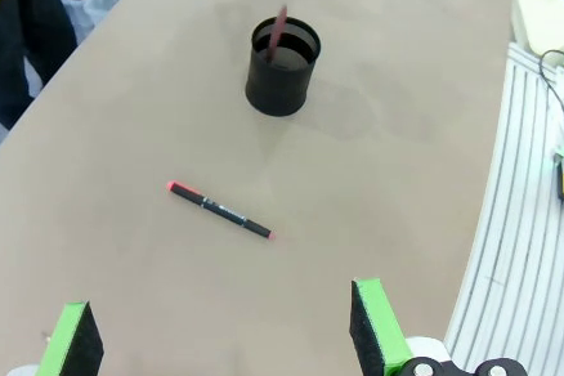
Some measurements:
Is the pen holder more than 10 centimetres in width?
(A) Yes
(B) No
(B)
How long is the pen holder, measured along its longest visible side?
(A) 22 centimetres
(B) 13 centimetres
(B)
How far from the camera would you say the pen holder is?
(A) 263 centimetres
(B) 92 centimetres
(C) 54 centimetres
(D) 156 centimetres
(C)
